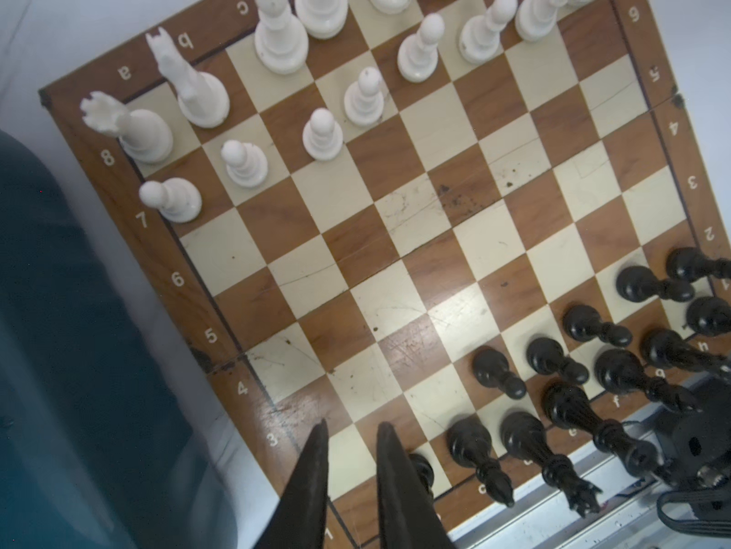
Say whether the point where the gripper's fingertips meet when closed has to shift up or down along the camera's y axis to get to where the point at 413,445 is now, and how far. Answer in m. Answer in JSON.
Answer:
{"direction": "down", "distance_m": 0.025}

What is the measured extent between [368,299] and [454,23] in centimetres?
11.2

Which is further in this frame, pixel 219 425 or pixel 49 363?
pixel 219 425

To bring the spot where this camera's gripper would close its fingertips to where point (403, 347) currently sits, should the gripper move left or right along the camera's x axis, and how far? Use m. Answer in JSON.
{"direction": "right", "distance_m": 0.021}

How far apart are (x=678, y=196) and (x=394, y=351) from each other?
148 mm

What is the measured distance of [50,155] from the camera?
124mm

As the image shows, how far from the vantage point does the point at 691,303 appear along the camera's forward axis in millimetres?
155

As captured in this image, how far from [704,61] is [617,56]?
0.215 feet

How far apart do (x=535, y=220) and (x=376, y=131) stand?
0.08 m

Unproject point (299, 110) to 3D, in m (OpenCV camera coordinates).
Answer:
(-0.027, -0.062, 0.122)

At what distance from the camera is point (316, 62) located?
12.0 cm

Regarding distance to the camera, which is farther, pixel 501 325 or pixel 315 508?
pixel 501 325

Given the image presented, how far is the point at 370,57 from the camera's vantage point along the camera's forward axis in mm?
123

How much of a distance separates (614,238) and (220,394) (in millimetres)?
188

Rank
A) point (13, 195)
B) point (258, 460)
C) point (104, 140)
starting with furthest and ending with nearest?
point (258, 460) → point (104, 140) → point (13, 195)

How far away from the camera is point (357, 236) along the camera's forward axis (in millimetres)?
130

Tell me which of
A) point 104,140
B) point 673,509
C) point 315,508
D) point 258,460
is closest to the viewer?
point 315,508

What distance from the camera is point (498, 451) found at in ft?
0.49

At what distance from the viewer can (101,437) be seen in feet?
0.28

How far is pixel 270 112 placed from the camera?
0.395 feet

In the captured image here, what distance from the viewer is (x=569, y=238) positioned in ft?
0.47

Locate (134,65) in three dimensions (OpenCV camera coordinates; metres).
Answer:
(-0.089, -0.075, 0.112)

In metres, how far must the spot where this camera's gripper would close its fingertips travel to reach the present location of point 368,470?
0.06

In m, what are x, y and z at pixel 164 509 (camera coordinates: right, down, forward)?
(-0.065, 0.071, 0.098)

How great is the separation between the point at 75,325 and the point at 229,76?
0.10m

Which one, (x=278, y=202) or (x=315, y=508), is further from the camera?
(x=278, y=202)

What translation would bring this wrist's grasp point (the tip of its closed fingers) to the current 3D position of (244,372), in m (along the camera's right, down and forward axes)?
(-0.047, -0.010, 0.035)
